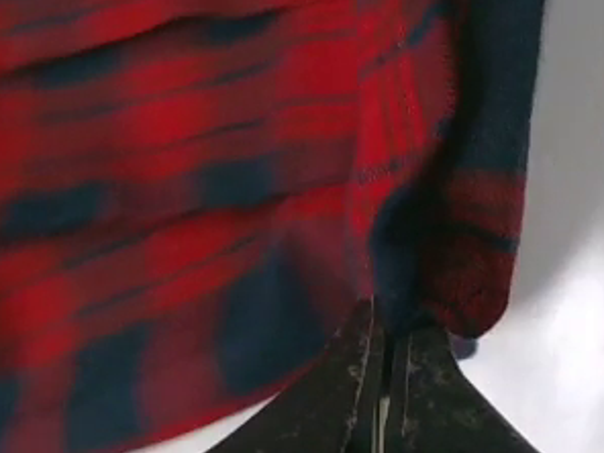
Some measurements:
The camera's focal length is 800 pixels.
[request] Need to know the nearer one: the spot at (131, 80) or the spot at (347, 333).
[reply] It looks like the spot at (347, 333) is nearer.
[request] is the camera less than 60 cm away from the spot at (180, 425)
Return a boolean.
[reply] True
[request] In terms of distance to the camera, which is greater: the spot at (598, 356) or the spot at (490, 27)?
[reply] That would be the spot at (598, 356).
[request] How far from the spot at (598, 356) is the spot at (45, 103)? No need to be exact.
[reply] Around 19 cm, point to point.
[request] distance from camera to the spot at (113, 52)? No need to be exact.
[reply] Close to 25 cm.
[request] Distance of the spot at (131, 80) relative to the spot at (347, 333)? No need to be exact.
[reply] Looks like 15 cm.
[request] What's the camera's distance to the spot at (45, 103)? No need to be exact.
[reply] 26 cm or so.
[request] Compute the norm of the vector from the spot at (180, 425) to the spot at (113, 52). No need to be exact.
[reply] It's about 12 cm.
